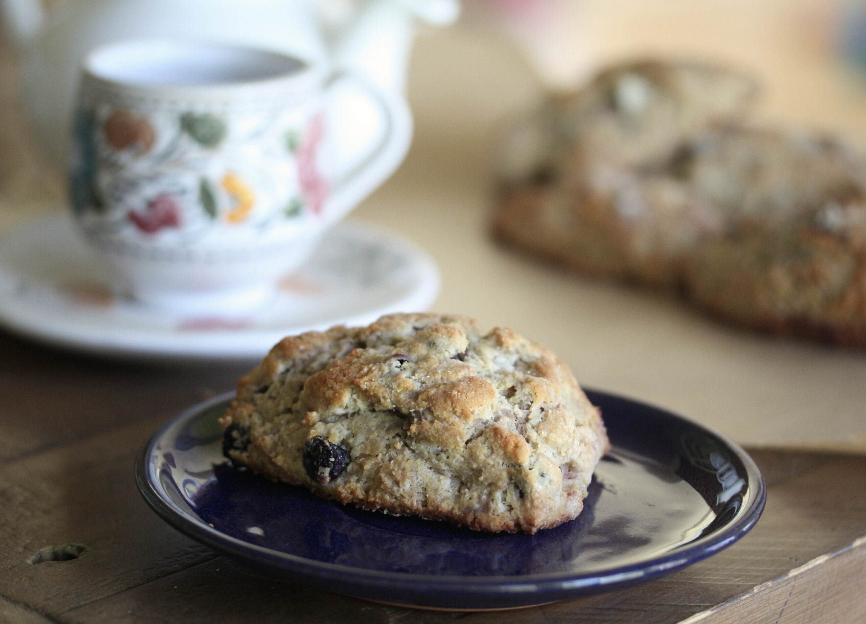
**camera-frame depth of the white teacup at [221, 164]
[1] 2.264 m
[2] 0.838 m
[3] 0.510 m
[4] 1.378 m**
3

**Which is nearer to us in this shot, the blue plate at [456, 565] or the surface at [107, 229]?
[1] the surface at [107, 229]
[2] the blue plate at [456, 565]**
2

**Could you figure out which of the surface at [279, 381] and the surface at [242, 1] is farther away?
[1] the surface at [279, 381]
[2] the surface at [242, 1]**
2

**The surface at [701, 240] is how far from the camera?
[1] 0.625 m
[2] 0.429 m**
1

